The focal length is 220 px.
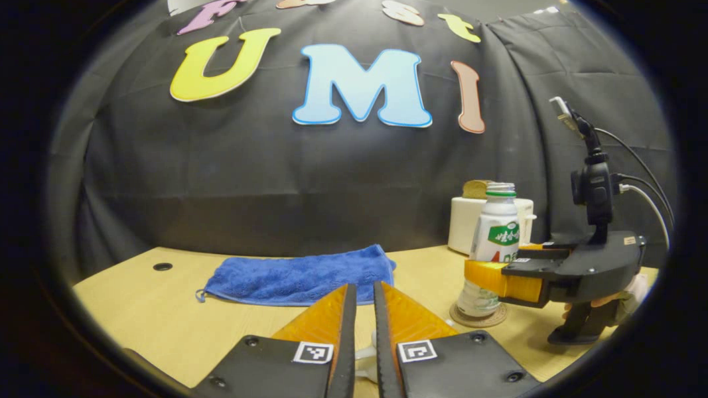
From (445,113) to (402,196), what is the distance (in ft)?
1.061

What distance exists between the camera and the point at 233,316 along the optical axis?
0.236 m

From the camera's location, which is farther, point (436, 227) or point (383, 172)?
point (436, 227)

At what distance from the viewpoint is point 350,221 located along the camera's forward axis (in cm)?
54.0

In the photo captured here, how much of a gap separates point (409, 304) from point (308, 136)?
0.489 m

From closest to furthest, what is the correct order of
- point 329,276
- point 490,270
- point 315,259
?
point 490,270 < point 329,276 < point 315,259

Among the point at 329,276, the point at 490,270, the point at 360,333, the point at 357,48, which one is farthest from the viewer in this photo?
the point at 357,48

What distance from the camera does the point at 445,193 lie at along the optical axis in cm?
57.5

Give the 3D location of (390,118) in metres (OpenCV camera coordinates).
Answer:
(0.098, -0.246, 0.522)

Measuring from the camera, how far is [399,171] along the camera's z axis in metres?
0.544

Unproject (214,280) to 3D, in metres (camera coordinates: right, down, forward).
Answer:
(-0.252, 0.169, 0.293)

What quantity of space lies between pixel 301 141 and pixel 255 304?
0.424 meters

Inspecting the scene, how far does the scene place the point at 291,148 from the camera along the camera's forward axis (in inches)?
19.57

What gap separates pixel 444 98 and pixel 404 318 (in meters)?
0.673

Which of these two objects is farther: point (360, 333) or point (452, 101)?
point (452, 101)

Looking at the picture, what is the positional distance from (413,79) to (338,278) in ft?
2.068

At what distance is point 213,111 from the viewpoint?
1.449 feet

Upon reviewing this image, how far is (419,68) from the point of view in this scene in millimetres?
525

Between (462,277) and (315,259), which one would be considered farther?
(315,259)

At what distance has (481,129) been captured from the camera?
57.0cm

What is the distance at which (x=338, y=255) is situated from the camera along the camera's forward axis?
0.474m

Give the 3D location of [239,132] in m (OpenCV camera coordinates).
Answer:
(-0.301, -0.193, 0.468)

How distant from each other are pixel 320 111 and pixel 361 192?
0.862 feet
